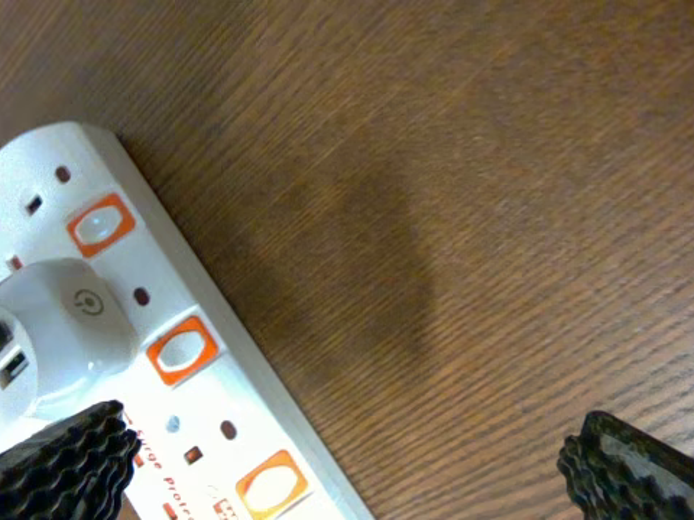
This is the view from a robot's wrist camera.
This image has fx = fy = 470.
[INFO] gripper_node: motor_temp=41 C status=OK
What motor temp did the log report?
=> 41 C
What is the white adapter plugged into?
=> The power strip
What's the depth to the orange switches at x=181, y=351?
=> 16.0 centimeters
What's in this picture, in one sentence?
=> A wrist or gripper camera view of a white power strip with an adapter plugged in, on a brown wood-grain surface, with two black gripper fingers at the edges.
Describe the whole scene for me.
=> A white power strip with orange-framed rocker switches lies diagonally on a brown wood-grain surface, with a white plug-in adapter in one of its sockets. Two black, textured gripper fingers show at the lower left and lower right edges. The rest of the surface is mostly bare, with a soft shadow near the middle.
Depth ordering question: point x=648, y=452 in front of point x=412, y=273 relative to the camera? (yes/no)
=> yes
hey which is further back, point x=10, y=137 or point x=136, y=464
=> point x=10, y=137
